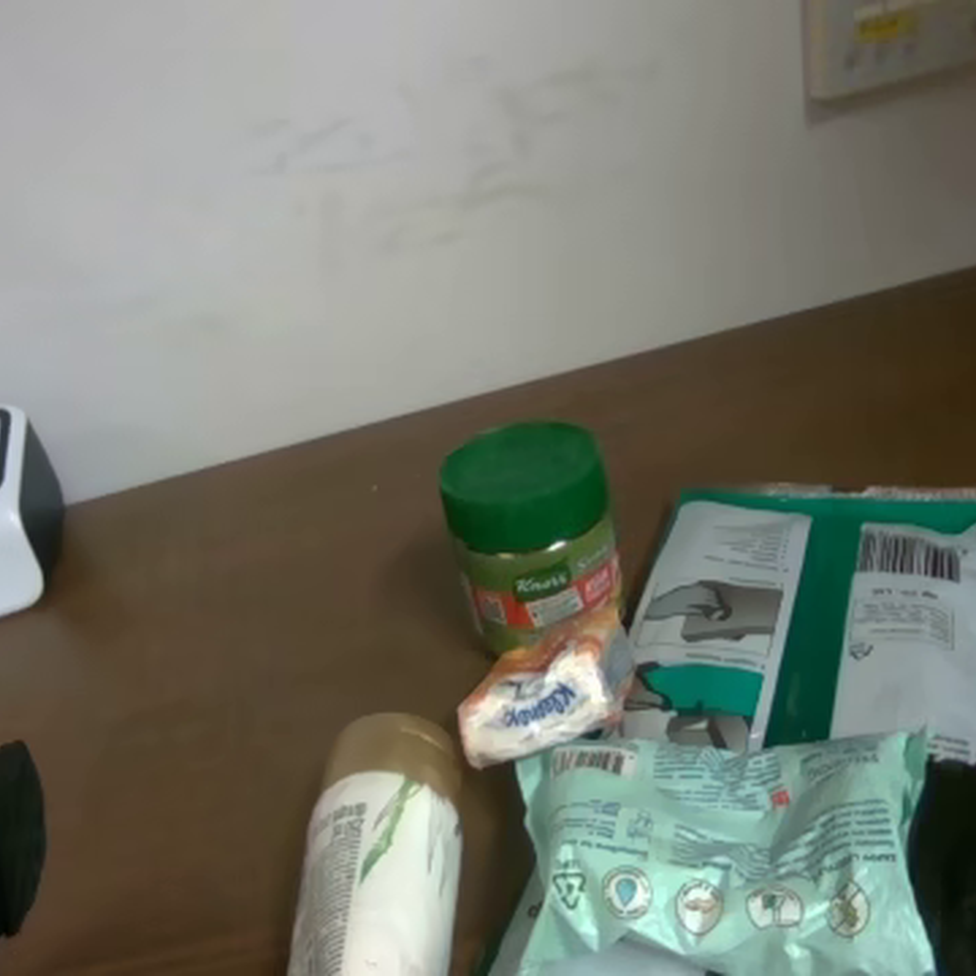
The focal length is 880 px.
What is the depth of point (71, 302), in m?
0.566
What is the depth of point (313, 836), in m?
0.263
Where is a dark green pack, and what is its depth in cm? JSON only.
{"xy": [909, 551], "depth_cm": 35.7}
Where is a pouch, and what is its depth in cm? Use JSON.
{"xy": [736, 855], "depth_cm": 23.1}
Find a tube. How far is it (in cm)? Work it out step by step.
Position in the image: (383, 841)
Endpoints: (308, 839), (458, 858)
Size in the image = √((458 - 308)² + (858 - 839)²) = 151 px
Actual size ≈ 4.5 cm
Depth = focal length × actual size / size in the image = 880 × 4.5 / 151 = 26.2 cm
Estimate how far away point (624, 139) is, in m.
0.559
